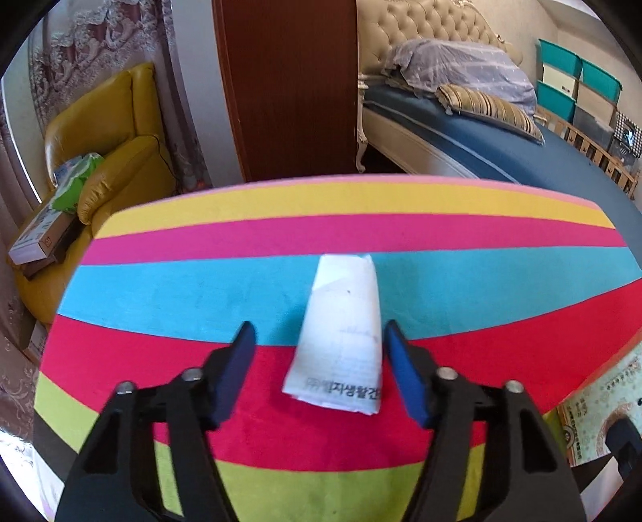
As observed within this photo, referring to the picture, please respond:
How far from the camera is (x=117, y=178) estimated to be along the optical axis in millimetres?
545

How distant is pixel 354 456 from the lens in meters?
0.090

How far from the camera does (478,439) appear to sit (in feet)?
0.279

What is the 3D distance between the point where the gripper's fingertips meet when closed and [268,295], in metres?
0.041

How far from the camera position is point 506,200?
0.692 ft

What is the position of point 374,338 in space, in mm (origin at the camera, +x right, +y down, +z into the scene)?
(24, 33, 104)

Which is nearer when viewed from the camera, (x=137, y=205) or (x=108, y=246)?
(x=108, y=246)

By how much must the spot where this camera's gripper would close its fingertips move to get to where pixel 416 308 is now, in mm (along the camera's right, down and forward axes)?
(58, -7, 11)

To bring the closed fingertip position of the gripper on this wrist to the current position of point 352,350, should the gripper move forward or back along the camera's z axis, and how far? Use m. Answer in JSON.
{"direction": "back", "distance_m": 0.031}

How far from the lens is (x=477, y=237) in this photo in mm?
177

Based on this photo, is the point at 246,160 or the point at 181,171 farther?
the point at 181,171

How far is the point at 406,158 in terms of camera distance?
3.797ft

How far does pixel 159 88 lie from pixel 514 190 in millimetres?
1543

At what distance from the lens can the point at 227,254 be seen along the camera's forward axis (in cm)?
17.6

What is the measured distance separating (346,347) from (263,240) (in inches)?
4.42

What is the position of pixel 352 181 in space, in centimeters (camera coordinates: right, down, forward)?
(3.1, -8.0, 23.2)

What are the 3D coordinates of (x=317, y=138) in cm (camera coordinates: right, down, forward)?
(-0.7, -25.4, 46.2)

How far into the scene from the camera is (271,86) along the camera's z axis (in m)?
0.357

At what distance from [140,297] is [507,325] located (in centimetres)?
26.5

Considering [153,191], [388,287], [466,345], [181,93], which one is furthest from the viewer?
[181,93]

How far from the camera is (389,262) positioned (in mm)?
165

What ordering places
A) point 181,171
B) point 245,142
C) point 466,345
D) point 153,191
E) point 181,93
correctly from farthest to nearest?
point 181,171
point 181,93
point 153,191
point 245,142
point 466,345

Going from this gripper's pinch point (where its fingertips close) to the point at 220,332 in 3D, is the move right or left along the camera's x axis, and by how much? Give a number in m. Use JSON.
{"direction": "left", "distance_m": 0.060}

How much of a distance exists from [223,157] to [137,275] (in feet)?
3.954

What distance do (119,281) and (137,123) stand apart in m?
1.169

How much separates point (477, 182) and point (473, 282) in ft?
0.506
